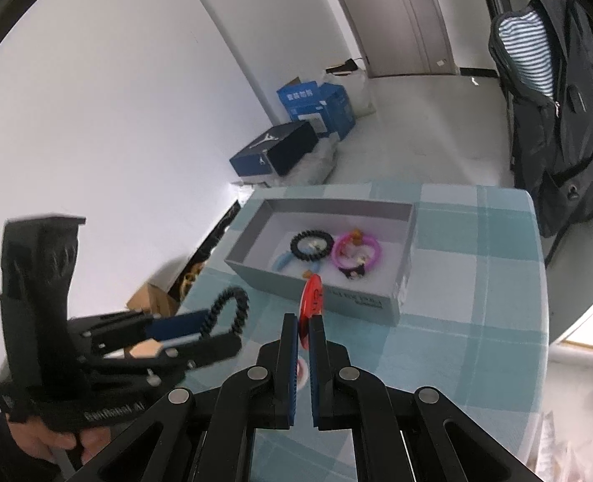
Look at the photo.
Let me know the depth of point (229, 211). Estimated at 118 cm.
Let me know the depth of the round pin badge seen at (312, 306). Estimated at 12 cm.
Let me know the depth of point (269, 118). Estimated at 131 cm.
